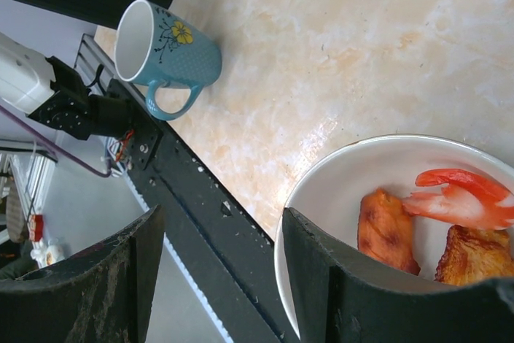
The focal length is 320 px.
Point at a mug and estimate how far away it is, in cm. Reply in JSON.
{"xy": [168, 56], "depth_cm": 31.3}
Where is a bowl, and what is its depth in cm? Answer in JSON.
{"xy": [380, 162], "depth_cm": 20.2}
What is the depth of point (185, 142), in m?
0.423
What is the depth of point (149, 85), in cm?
33.0
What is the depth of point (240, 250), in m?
0.346
